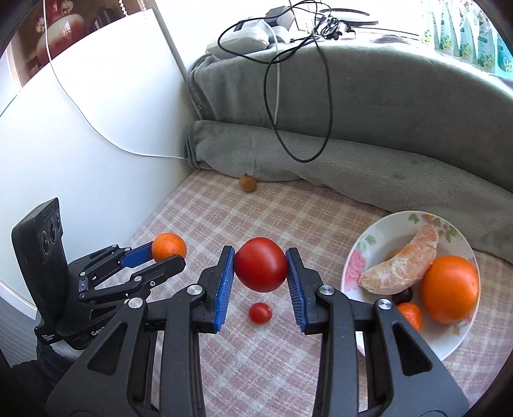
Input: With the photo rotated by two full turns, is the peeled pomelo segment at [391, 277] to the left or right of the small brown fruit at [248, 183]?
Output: Right
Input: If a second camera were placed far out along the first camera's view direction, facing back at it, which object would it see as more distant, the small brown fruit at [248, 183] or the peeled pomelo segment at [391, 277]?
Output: The peeled pomelo segment
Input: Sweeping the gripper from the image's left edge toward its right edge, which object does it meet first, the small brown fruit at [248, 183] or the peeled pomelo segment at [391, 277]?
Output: The small brown fruit
